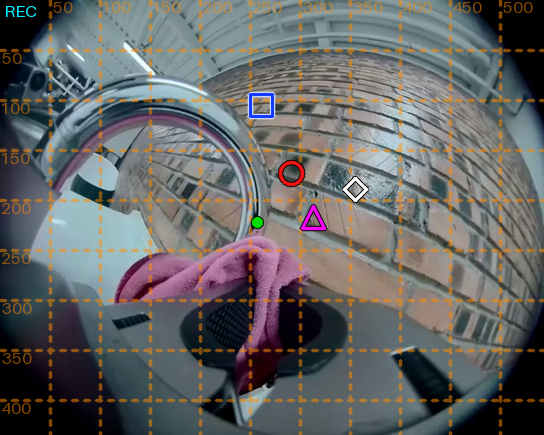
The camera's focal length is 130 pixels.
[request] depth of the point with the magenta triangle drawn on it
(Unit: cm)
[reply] 17.0
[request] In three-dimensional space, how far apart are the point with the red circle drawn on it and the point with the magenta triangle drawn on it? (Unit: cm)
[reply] 8.2
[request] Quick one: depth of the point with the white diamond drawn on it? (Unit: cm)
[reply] 16.2
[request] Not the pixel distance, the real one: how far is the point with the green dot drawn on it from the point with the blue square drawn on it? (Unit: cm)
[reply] 39.8
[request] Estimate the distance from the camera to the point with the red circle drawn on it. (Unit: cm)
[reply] 20.4
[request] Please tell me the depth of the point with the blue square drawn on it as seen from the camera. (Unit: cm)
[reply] 31.7
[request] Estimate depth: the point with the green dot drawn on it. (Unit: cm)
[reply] 10.3
